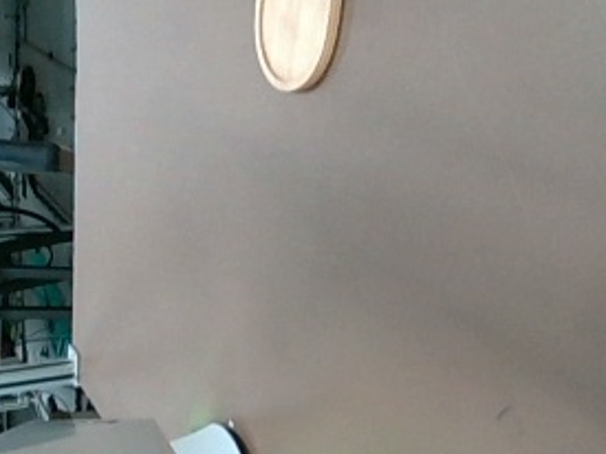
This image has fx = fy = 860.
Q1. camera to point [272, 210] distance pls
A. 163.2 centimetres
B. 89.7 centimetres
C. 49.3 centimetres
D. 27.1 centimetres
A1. B.

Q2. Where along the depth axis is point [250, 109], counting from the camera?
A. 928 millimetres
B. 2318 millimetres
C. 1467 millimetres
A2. A.

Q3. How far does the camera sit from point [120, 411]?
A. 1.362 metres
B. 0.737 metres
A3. A.

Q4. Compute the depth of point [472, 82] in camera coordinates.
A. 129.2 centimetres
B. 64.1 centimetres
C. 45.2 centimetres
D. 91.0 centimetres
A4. B.

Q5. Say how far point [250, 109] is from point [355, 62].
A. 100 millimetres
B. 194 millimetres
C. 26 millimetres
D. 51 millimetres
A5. B.

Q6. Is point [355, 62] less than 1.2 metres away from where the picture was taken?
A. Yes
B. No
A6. A.

